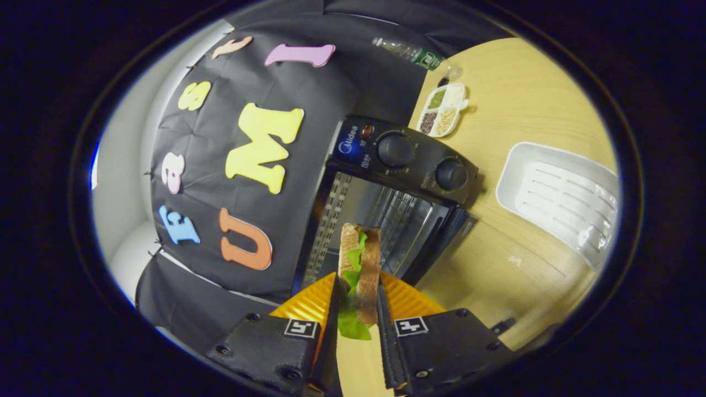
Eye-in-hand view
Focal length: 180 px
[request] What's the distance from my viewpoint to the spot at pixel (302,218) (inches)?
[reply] 26.3 in
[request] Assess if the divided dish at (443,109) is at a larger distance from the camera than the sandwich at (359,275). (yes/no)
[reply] yes
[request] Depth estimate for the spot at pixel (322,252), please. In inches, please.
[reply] 8.4 in
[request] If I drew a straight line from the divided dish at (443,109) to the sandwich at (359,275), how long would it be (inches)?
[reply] 15.1 in
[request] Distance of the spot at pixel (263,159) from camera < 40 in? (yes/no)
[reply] yes
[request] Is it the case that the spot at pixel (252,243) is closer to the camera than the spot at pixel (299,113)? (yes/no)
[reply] no
